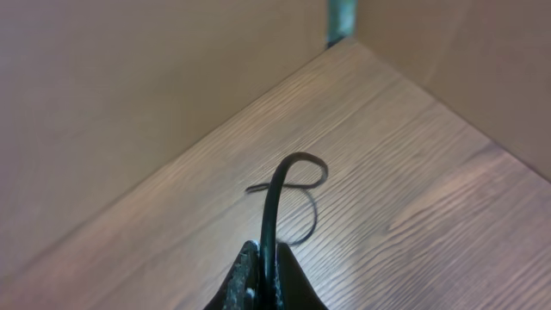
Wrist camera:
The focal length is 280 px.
- distance camera to point column 458, row 65: 46.8 centimeters.
- distance camera to point column 482, row 82: 45.0 centimeters.
- distance camera to point column 395, row 226: 47.5 centimeters.
- distance camera to point column 482, row 103: 47.5 centimeters.
